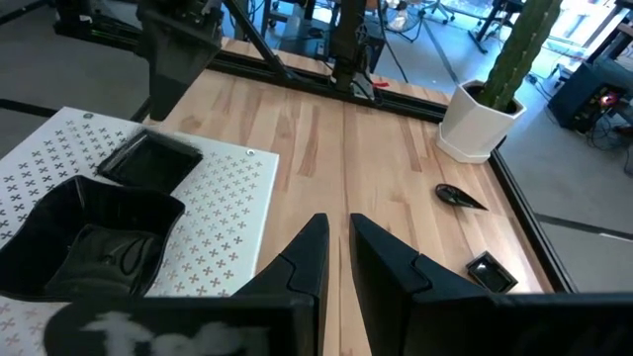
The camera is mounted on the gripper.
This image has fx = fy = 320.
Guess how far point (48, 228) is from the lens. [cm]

The camera is 21.5 centimetres from point (48, 228).

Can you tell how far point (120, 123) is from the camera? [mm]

Estimated at 335 millimetres.

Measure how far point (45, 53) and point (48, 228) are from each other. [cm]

It's about 259.7 centimetres.

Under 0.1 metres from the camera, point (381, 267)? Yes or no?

Yes

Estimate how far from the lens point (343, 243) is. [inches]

Its depth is about 19.1 inches.

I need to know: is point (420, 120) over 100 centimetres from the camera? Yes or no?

No

